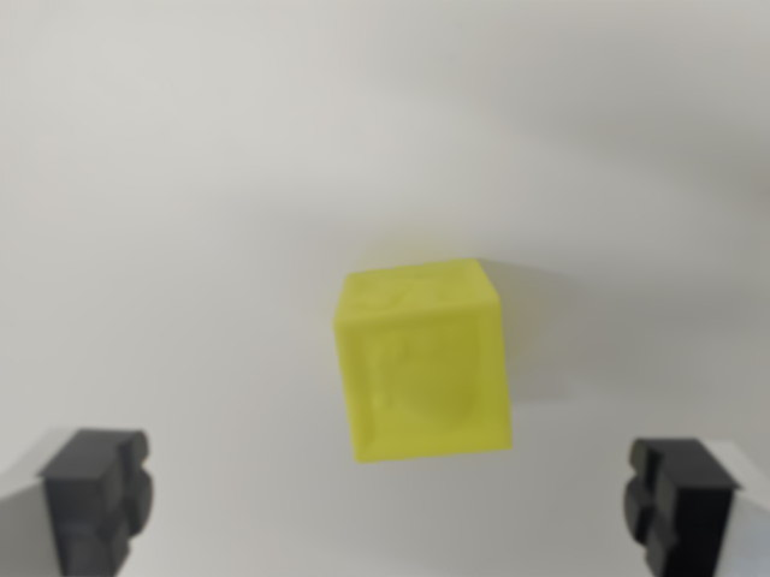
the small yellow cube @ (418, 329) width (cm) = 5
